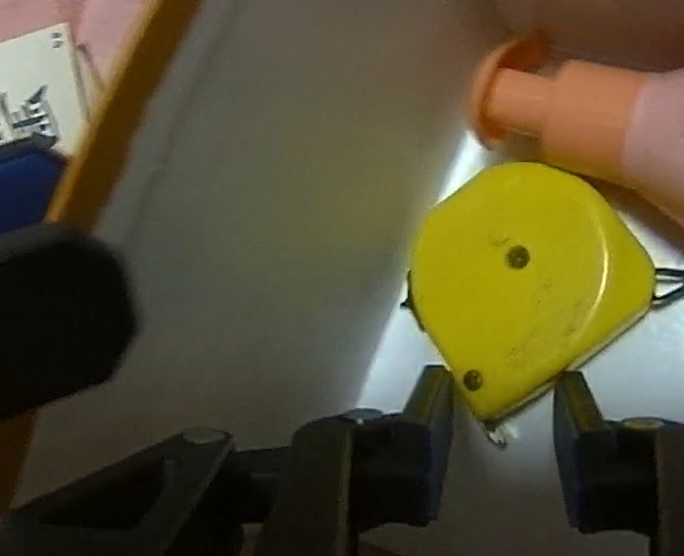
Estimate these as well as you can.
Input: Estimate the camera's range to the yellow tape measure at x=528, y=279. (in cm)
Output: 16.1 cm.
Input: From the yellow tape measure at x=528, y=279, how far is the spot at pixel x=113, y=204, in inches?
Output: 3.7 in.
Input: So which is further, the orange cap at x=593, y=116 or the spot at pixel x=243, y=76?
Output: The orange cap at x=593, y=116.
